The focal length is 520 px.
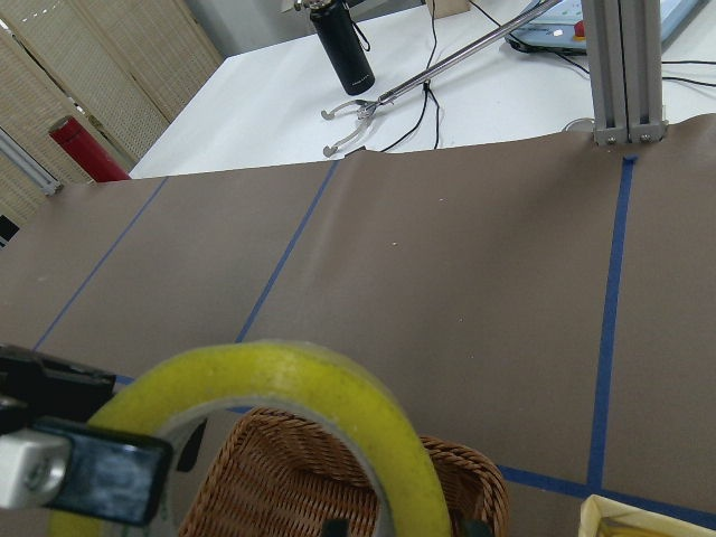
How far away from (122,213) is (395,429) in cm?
96.1

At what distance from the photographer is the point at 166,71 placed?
6.567 feet

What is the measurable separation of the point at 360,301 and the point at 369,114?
1.833ft

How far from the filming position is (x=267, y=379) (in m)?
0.144

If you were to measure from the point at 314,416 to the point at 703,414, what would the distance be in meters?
0.349

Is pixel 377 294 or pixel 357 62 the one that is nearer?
pixel 377 294

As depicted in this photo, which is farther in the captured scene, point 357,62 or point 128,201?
point 357,62

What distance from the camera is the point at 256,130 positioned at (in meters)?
1.207

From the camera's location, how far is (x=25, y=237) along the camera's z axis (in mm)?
1105

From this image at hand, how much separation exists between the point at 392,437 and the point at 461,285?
1.314ft

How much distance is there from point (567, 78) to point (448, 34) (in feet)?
1.177

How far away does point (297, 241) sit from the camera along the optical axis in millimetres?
697

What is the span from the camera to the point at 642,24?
459 mm

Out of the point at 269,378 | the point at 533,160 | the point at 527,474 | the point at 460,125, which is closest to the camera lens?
the point at 269,378

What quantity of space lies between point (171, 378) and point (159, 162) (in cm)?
130.6

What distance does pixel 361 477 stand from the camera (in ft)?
1.386

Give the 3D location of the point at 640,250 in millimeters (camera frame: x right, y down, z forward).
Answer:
(259, -15, 473)

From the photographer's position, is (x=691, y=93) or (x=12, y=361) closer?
(x=12, y=361)

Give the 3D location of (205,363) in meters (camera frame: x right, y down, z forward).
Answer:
(-0.044, 0.028, 0.150)

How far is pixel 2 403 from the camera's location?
5.26 inches

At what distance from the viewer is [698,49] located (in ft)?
2.441

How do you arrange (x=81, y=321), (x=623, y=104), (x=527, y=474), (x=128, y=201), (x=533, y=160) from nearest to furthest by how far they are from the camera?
(x=527, y=474)
(x=623, y=104)
(x=533, y=160)
(x=81, y=321)
(x=128, y=201)

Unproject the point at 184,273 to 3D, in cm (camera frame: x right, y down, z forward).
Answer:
(-25.7, 1.0, 76.2)
